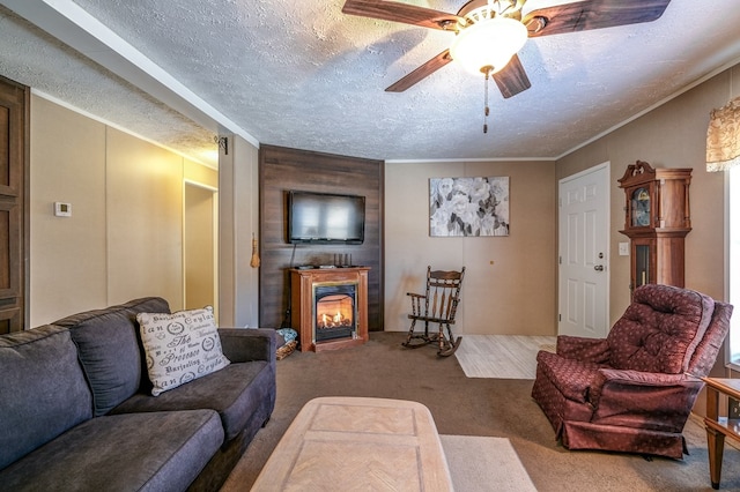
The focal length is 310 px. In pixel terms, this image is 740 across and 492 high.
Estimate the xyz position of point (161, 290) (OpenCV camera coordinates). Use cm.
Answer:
(-261, 56, 389)

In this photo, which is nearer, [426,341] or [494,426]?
[494,426]

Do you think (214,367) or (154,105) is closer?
(214,367)

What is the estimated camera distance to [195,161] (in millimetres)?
4570

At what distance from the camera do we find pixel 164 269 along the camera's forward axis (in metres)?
3.94

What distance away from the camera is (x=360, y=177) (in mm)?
4328

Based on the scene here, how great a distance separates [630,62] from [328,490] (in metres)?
2.89

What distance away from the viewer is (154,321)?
5.83 ft

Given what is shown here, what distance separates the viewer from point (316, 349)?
356cm

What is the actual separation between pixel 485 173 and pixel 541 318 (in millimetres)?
2138

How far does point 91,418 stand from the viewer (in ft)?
4.78

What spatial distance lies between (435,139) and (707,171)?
7.29ft

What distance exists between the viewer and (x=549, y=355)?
2.37 metres

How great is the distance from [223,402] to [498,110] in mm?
2980

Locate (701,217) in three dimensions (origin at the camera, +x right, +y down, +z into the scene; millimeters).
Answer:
(2370, -203, 2225)

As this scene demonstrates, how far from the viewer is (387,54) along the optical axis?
1.93m

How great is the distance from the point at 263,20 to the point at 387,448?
214 cm

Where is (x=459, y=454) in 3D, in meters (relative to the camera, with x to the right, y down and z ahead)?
(0.53, 1.24, 1.84)

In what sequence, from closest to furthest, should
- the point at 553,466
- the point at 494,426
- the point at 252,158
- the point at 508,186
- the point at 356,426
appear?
1. the point at 356,426
2. the point at 553,466
3. the point at 494,426
4. the point at 252,158
5. the point at 508,186

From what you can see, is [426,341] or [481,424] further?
[426,341]

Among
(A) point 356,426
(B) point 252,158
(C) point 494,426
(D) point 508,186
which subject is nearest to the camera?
(A) point 356,426

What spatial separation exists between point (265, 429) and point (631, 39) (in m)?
3.27

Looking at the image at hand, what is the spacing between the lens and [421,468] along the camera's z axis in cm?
114
